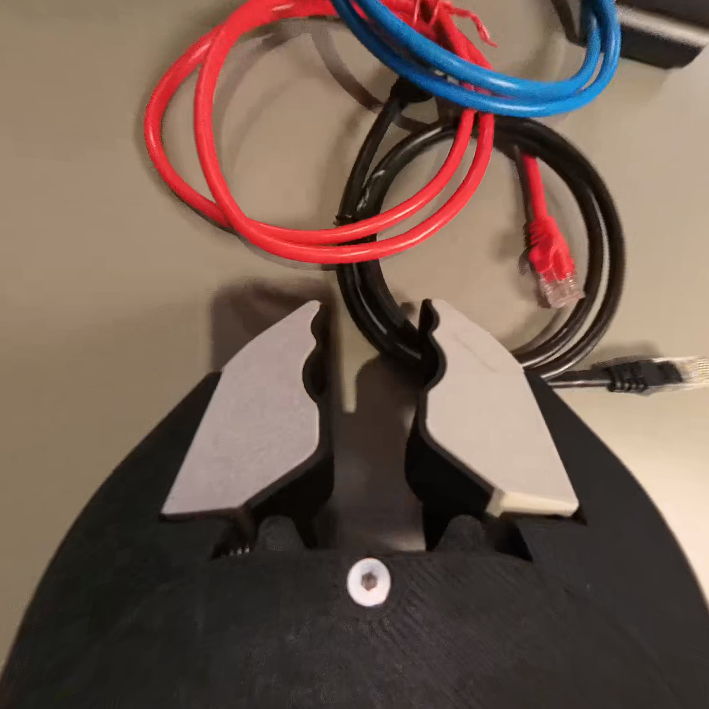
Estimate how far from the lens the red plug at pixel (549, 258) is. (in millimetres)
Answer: It's roughly 139 millimetres from the lens.
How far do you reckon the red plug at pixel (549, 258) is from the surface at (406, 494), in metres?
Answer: Roughly 0.108 metres in a straight line.
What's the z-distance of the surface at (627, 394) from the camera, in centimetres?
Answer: Somewhere near 14.8 centimetres.
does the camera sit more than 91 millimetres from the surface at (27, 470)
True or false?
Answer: True.
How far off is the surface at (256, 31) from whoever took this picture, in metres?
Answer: Somewhere near 0.163 metres.
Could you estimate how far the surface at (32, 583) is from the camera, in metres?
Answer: It's about 0.133 metres away.
